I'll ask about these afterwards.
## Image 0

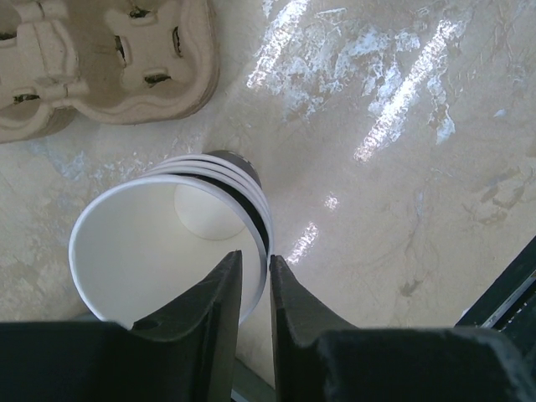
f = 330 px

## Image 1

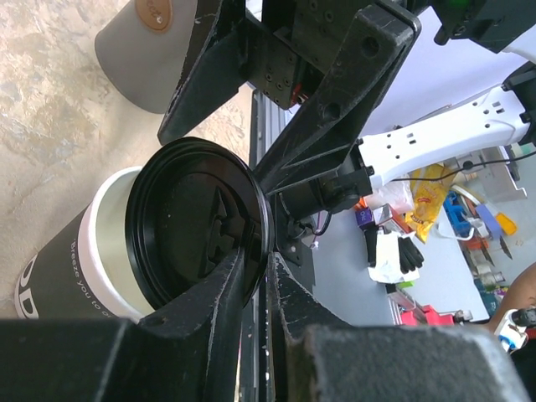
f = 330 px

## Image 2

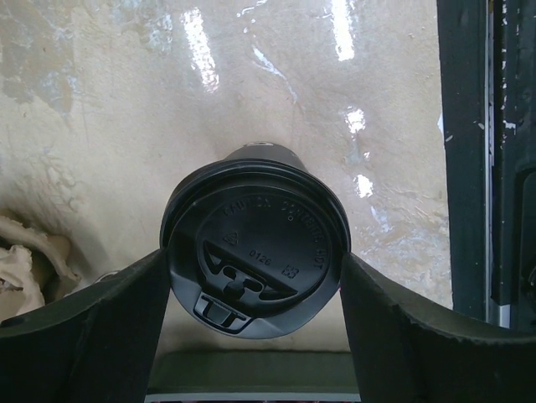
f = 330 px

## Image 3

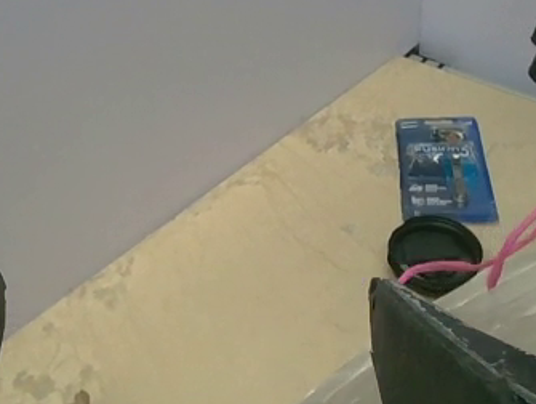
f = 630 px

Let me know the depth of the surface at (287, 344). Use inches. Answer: about 24.6in
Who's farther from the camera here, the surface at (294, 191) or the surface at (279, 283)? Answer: the surface at (294, 191)
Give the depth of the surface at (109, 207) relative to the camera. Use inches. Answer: about 27.3in
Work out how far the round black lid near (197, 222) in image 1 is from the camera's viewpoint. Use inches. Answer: about 6.6in
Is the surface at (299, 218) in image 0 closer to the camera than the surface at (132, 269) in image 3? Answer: yep
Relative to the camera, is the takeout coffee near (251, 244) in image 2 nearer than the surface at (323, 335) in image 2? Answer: yep
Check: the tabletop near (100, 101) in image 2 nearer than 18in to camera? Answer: yep
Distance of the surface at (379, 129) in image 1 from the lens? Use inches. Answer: about 30.8in
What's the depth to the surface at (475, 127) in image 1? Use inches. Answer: about 15.8in
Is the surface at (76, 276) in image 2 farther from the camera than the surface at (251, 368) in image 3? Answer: nope
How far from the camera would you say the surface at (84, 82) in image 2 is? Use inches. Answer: about 8.9in
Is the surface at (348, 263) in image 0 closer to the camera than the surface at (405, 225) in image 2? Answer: nope
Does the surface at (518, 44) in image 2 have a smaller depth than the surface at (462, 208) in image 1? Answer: yep
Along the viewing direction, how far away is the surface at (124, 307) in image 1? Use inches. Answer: about 5.6in
